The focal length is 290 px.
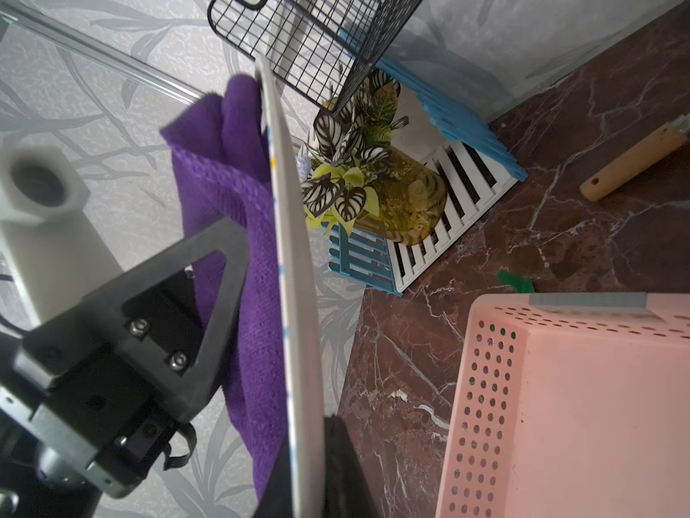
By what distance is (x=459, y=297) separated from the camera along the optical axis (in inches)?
18.99

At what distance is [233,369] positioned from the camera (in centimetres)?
12.5

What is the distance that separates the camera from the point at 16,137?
538 mm

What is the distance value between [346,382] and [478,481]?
41.3 centimetres

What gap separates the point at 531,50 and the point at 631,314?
0.386 metres

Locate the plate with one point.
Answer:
(290, 268)

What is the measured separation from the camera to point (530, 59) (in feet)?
1.523

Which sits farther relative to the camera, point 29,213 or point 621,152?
point 621,152

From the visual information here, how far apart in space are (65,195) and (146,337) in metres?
0.080

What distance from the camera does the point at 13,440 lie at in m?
0.139

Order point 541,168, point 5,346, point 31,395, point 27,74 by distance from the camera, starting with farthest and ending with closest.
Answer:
point 27,74 > point 541,168 > point 5,346 > point 31,395

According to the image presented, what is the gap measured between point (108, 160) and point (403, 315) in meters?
0.723

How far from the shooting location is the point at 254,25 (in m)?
0.489

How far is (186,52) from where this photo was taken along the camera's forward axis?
0.572 metres

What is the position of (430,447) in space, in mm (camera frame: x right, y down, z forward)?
(122, 259, 443)

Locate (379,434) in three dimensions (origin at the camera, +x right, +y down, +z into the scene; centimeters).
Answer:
(6.0, 30.3, 54.7)

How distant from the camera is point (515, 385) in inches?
13.84

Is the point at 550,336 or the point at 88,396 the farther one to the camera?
the point at 550,336
